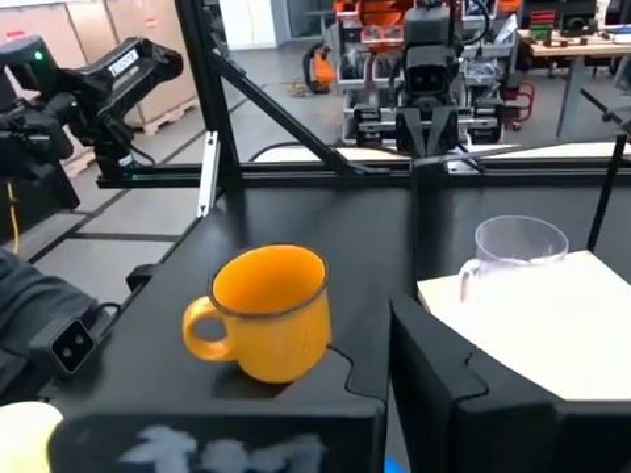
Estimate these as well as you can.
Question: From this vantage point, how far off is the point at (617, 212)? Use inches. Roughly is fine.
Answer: 22 inches

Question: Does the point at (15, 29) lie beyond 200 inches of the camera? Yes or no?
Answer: no

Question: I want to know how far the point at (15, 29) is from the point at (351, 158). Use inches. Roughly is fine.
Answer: 109 inches

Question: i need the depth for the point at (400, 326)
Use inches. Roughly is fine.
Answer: 3 inches

